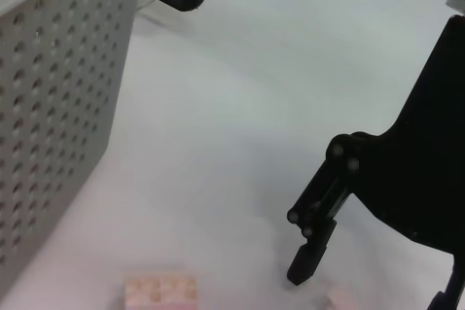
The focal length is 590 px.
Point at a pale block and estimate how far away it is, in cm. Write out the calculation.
Position in the image: (160, 293)
Edges: (124, 291), (196, 291)
Size in the image = 196 − 124 = 72 px
True size ≈ 3.1 cm
Depth = focal length × true size ÷ size in the image = 590 × 3.1 ÷ 72 = 25.4 cm
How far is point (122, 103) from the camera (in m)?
0.366
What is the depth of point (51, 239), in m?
0.280
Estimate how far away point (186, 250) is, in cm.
29.6
